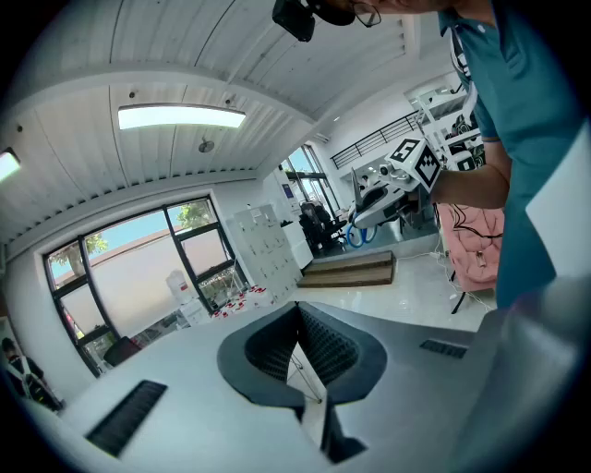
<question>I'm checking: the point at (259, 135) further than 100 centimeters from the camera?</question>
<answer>yes</answer>
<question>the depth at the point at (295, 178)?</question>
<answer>571 centimeters</answer>
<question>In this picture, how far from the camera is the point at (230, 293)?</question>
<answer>270 centimeters</answer>
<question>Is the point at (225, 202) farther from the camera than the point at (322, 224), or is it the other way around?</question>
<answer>the point at (322, 224)</answer>
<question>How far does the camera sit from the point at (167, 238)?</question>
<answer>227 centimeters</answer>
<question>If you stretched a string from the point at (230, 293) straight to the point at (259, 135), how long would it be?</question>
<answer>335 centimeters</answer>
